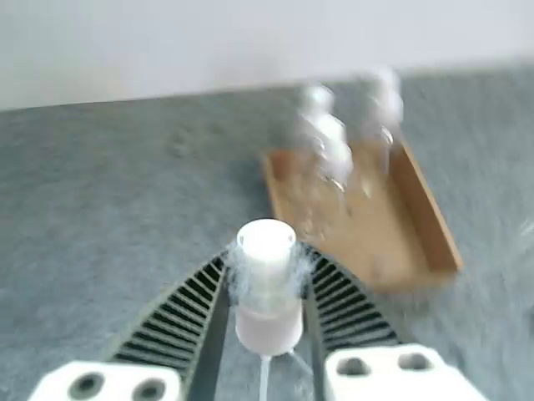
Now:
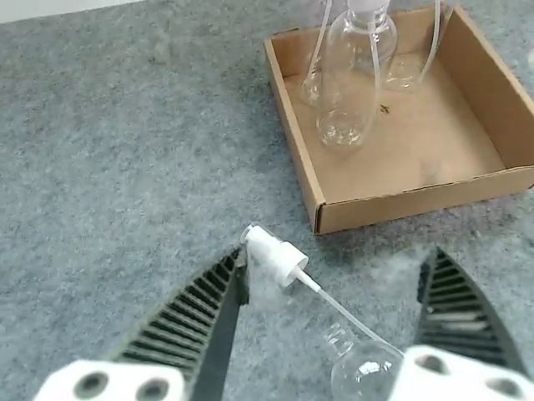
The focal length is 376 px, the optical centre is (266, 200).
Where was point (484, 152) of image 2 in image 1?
[415, 252]
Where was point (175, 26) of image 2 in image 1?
[192, 122]
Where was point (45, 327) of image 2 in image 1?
hidden
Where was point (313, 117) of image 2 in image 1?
[295, 212]
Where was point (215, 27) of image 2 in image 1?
[224, 127]
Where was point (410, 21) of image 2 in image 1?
[370, 148]
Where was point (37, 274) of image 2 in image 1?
[82, 327]
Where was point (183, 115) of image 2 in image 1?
[197, 202]
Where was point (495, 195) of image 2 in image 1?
[419, 287]
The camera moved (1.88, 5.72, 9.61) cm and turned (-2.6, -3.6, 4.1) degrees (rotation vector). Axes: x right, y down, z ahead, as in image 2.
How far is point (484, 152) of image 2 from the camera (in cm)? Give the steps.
Match in image 1: (415, 252)
Lens distortion: small
Without the rotation = (415, 252) rotated by (2.6, 3.6, -4.1) degrees = (445, 224)
Shift in y = 224 - 152 = 72 px
Pixels from centre = 224 - 200 = 24 px
Depth = (focal length * move down - pixels from centre * move ahead) / shift = (376 * 5.72 - 24 * 9.61) / 72 = (2150.72 - 230.64) / 72 = 1920.08 / 72 = 26.7 cm
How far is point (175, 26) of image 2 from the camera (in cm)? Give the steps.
Match in image 1: (192, 122)
Lens distortion: small
Without the rotation = (192, 122) rotated by (2.6, 3.6, -4.1) degrees = (210, 110)
Shift in y = 110 - 26 = 84 px
Pixels from centre = 110 - 200 = -90 px
Depth = (focal length * move down - pixels from centre * move ahead) / shift = (376 * 5.72 - (-90) * 9.61) / 84 = (2150.72 - (-864.9)) / 84 = 3015.62 / 84 = 35.9 cm
